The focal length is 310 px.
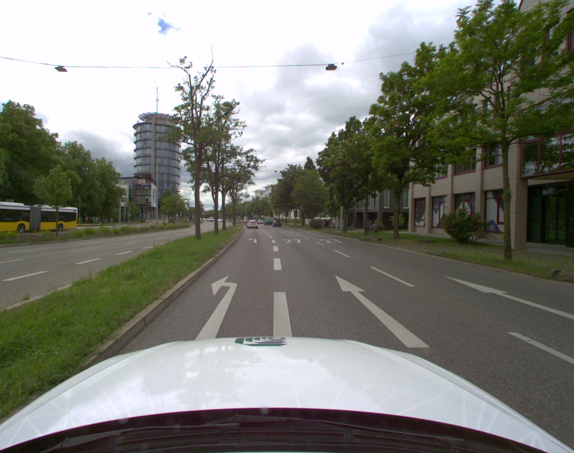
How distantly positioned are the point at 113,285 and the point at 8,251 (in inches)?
559

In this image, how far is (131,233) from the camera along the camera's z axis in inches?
1417

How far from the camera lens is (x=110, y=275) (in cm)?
654

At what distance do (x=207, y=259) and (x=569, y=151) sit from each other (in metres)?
15.3

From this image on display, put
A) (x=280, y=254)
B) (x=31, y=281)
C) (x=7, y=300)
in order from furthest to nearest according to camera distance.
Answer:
1. (x=280, y=254)
2. (x=31, y=281)
3. (x=7, y=300)

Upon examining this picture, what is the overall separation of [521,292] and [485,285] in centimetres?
83

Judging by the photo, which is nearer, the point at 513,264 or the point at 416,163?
the point at 513,264

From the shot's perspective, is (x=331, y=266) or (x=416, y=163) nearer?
(x=331, y=266)

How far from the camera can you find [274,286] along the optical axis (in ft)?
22.8

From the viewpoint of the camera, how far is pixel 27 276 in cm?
759

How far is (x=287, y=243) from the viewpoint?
2062cm

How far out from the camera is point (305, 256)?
13.2m

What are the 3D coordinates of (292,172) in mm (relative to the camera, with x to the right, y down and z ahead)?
(668, -9814, 57569)

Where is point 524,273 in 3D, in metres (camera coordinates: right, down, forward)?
(6.49, 1.27, 9.35)

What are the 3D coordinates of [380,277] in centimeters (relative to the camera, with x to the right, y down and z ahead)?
(232, 128, 824)

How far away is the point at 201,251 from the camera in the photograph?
10089 millimetres

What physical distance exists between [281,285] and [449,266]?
6443mm

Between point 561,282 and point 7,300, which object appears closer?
point 7,300

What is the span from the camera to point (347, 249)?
1655cm

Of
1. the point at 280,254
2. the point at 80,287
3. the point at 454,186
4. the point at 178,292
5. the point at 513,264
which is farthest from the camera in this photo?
the point at 454,186

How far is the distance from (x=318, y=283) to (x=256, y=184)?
2846 cm

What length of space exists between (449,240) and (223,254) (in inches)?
583

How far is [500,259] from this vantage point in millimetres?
11276
